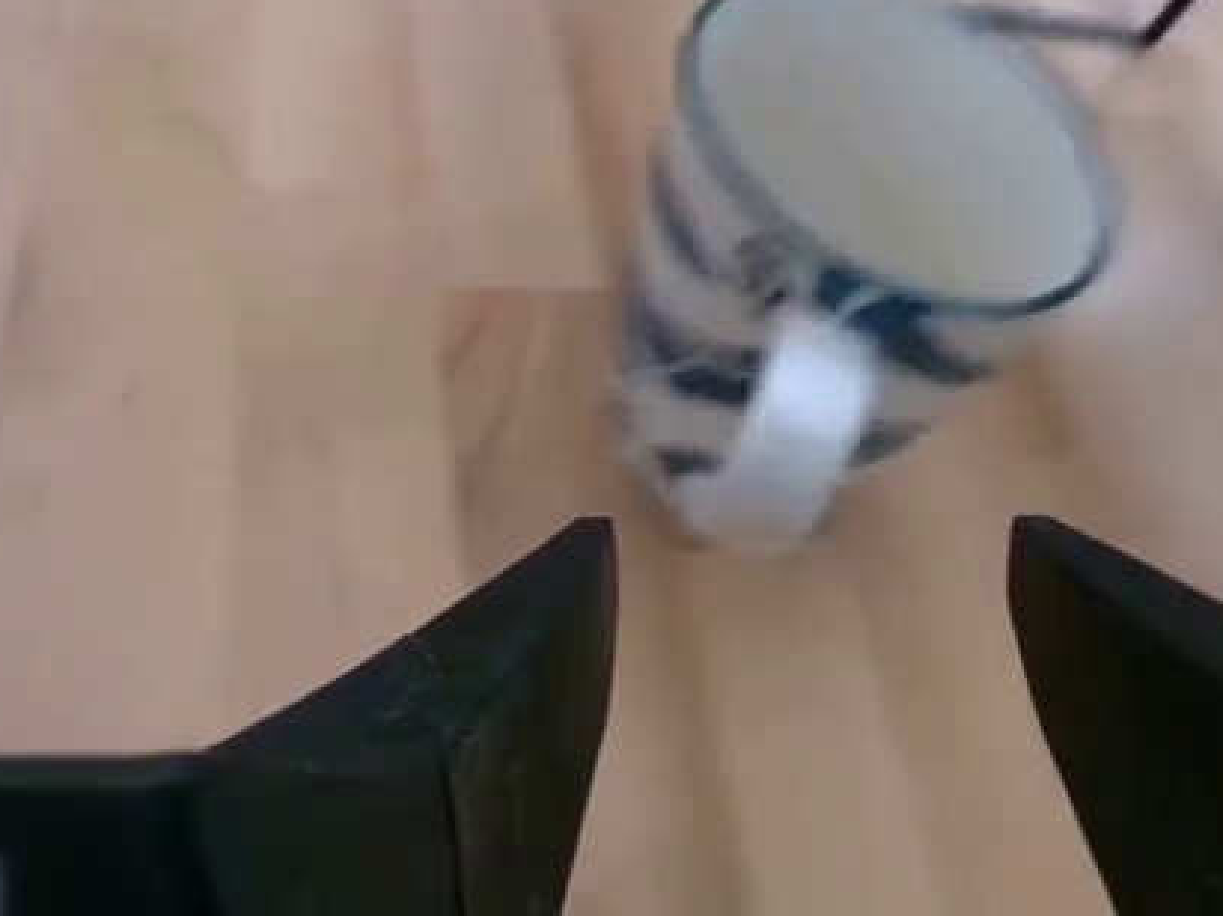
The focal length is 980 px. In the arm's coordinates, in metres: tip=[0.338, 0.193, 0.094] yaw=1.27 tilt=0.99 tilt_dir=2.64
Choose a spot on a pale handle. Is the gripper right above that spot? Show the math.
Pale handle: at (757, 501)
Spot straight below the gripper: (618, 783)
Error right in the picture ≈ 0.004 m
Error up in the picture ≈ 0.027 m
Picture right, in the arm's axes = (cos(yaw), sin(yaw)) = (cos(1.27), sin(1.27)) = (0.296, 0.955)
Picture up, in the arm's axes = (-sin(yaw), cos(yaw)) = (-0.955, 0.296)
Move = error right * picture right + error up * picture up = 0.004 * (0.296, 0.955) + 0.027 * (-0.955, 0.296) = (-0.025, 0.012) m
Goal = tip + move = (0.338, 0.193) + (-0.025, 0.012) = (0.313, 0.205) m
Length of the move = sqrt((-0.025)^2 + 0.012^2) = 0.028 m
Lined up (within 0.02 m)? 0.028 >= 0.02, so no
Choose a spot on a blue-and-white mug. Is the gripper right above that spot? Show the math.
Blue-and-white mug: at (810, 281)
Spot straight below the gripper: (618, 783)
Error right in the picture ≈ 0.006 m
Error up in the picture ≈ 0.054 m
Picture right, in the arm's axes = (cos(yaw), sin(yaw)) = (cos(1.27), sin(1.27)) = (0.296, 0.955)
Picture up, in the arm's axes = (-sin(yaw), cos(yaw)) = (-0.955, 0.296)
Move = error right * picture right + error up * picture up = 0.006 * (0.296, 0.955) + 0.054 * (-0.955, 0.296) = (-0.050, 0.022) m
Goal = tip + move = (0.338, 0.193) + (-0.050, 0.022) = (0.288, 0.215) m
Length of the move = sqrt((-0.050)^2 + 0.022^2) = 0.055 m
Lined up (within 0.02 m)? 0.055 >= 0.02, so no
